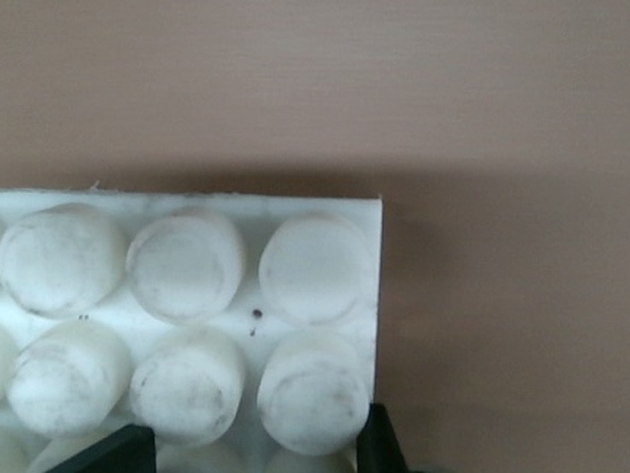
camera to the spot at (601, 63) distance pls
Approximately 0.146 meters
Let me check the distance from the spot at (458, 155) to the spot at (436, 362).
Approximately 0.058 meters
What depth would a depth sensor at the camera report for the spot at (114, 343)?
Approximately 0.147 meters
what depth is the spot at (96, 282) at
Approximately 0.137 meters
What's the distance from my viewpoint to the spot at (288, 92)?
Approximately 0.147 meters
